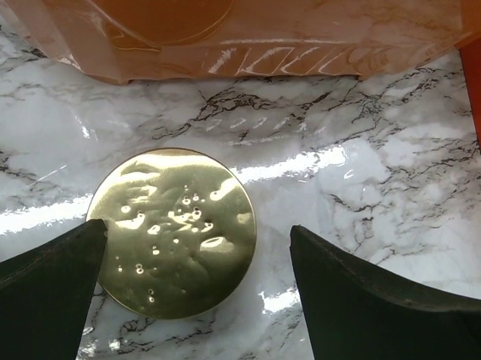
Q1. What does the round dimpled gold metal lid measure across?
A1. 72 millimeters

Q2. i need the depth for the round dimpled gold metal lid
A2. 162 millimeters

